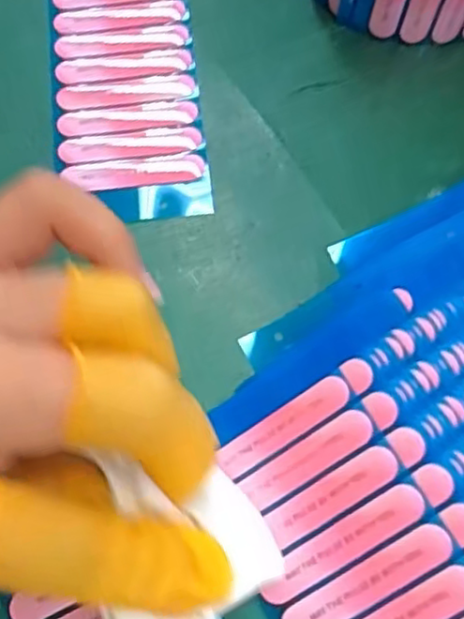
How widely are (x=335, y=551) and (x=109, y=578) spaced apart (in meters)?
0.069

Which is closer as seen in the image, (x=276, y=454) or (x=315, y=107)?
(x=276, y=454)

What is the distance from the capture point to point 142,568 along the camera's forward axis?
14.7cm

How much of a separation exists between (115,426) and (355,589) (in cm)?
8.8

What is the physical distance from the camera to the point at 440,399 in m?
0.189

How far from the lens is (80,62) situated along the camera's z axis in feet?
0.828

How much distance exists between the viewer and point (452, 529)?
17.9cm

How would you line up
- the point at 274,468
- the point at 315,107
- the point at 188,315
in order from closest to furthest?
the point at 274,468 → the point at 188,315 → the point at 315,107

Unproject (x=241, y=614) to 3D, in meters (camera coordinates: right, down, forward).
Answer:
(0.003, 0.085, 0.189)

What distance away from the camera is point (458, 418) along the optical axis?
0.187 metres

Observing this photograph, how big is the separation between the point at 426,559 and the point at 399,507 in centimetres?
1.4

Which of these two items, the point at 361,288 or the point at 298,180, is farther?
the point at 298,180

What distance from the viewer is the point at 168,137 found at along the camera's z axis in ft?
0.795

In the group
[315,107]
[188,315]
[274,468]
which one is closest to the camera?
[274,468]

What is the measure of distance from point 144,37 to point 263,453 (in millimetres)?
165

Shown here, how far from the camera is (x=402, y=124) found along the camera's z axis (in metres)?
0.247

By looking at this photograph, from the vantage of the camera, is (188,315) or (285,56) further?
(285,56)

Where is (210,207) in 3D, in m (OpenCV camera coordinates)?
(-0.008, -0.036, 0.234)

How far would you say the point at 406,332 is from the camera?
0.197 m

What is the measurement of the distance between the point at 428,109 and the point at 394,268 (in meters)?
0.074

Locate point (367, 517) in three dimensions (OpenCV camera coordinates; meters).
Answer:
(0.037, 0.056, 0.183)

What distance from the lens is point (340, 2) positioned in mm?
251

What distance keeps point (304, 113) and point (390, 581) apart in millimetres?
161
